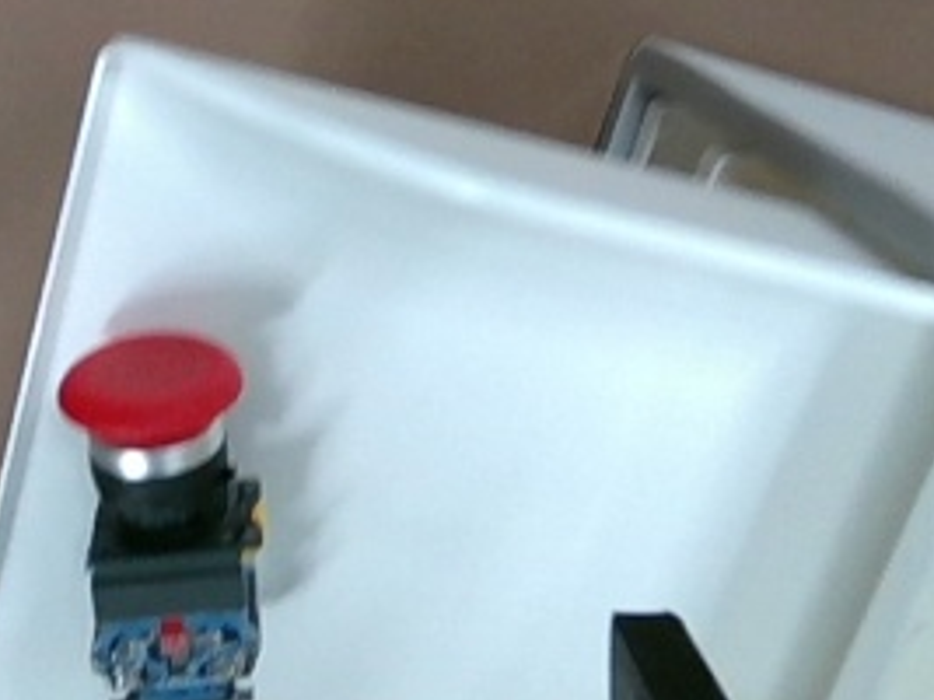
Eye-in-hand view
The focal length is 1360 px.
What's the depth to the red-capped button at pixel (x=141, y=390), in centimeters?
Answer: Around 27.9 centimeters
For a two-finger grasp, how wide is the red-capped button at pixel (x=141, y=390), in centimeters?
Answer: Around 3.7 centimeters
